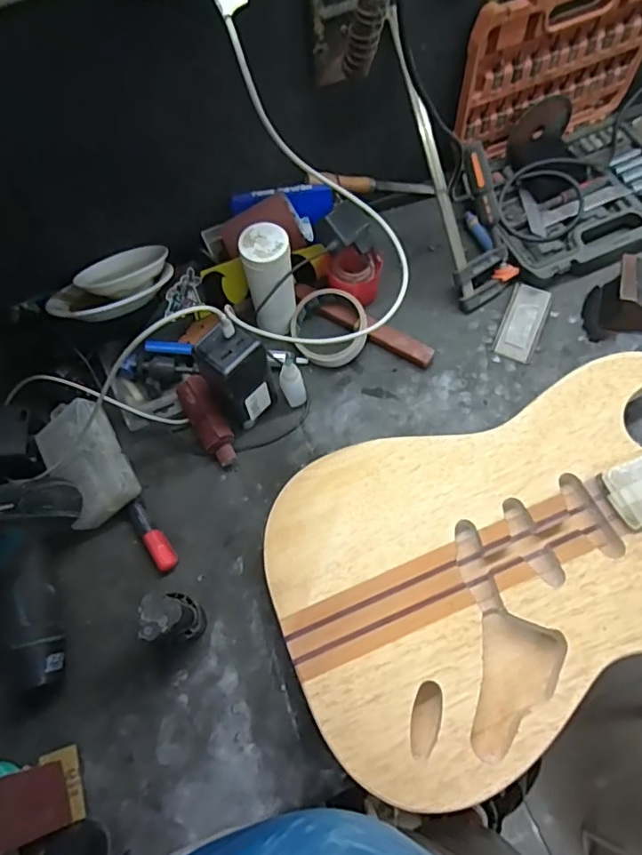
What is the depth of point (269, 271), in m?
0.577
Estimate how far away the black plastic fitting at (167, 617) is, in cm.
50.0
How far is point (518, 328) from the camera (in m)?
0.651
